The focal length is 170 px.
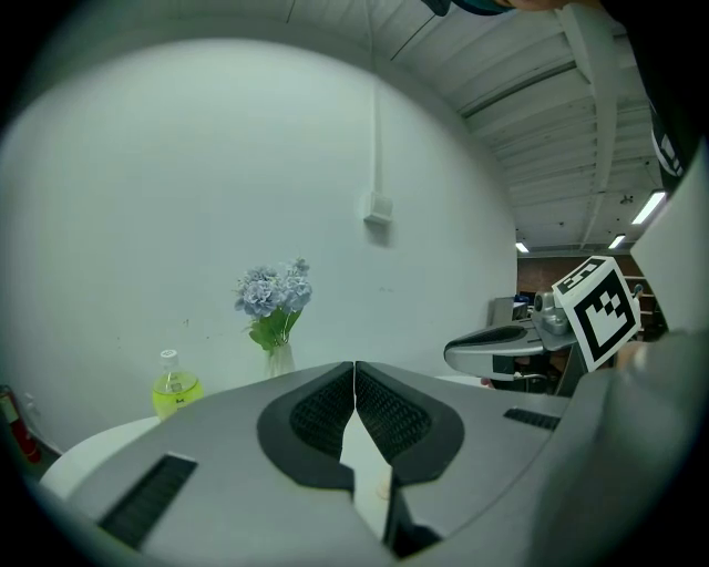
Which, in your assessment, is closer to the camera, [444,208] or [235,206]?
[235,206]

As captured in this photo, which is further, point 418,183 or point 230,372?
point 418,183

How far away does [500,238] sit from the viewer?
1.127 m

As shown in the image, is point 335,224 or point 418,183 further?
point 418,183

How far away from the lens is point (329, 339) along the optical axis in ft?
1.592

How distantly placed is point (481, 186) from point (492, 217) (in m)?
0.260

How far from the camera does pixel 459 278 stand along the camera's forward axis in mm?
794

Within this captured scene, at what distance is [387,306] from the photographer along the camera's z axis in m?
0.579

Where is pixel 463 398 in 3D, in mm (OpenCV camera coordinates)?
(48, 51, 56)

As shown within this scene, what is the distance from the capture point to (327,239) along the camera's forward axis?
0.475 m

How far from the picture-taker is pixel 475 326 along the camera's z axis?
915 millimetres

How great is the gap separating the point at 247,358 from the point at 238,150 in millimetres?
580

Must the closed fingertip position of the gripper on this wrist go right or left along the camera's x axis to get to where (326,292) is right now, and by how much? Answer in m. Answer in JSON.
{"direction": "left", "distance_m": 0.086}

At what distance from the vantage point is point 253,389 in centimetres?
6.2

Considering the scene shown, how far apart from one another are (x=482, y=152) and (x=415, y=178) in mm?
1231

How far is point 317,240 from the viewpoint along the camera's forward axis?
1.517 ft

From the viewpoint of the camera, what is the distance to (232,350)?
0.363 metres

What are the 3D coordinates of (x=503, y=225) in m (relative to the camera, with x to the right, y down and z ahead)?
(1.378, -0.511, 1.189)

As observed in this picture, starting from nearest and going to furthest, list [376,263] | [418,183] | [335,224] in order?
[335,224], [376,263], [418,183]

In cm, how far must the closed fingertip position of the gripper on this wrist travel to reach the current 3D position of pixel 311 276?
37.5

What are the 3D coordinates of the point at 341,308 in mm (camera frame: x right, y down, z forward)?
(-35, 83, 501)

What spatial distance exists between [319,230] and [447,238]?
61.8cm

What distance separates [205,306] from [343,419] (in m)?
0.441

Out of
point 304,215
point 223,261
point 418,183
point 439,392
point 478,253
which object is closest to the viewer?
point 439,392

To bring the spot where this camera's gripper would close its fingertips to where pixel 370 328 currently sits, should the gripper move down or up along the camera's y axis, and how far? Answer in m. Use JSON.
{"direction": "down", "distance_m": 0.107}

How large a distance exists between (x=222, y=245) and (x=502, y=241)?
1830 millimetres

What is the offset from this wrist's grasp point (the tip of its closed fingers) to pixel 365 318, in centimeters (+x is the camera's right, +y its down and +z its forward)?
(3.1, 6.9, 42.9)
